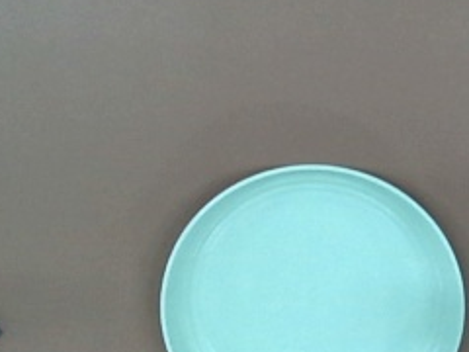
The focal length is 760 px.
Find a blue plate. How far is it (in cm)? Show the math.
Position in the image: (311, 290)
Opposite edges: (161, 307), (464, 307)
Apparent span = 464 − 161 = 303 px
Physical span ≈ 19.8 cm
Distance = focal length × physical span / apparent span = 760 × 19.8 / 303 = 49.7 cm
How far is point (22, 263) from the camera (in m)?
0.510
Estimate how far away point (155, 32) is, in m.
0.478
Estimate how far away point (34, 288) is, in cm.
51.4
